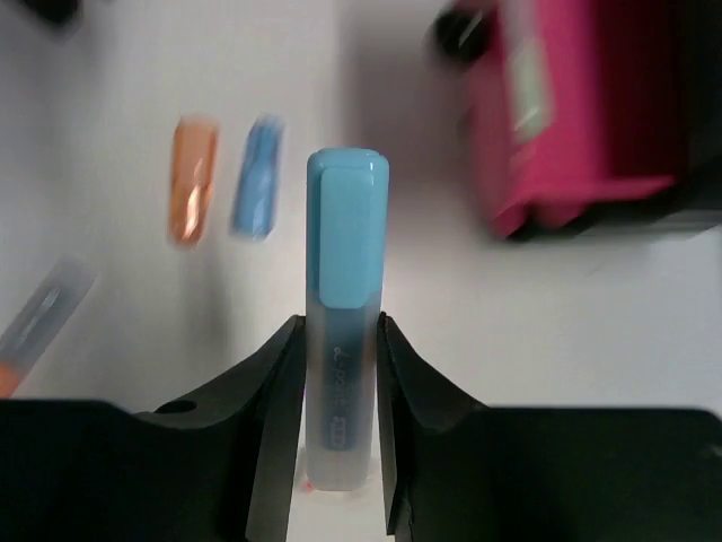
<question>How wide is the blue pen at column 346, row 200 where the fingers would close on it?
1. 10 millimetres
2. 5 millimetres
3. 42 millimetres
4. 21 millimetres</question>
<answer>4</answer>
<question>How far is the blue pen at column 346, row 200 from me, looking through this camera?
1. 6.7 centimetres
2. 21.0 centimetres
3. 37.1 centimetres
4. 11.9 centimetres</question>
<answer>4</answer>
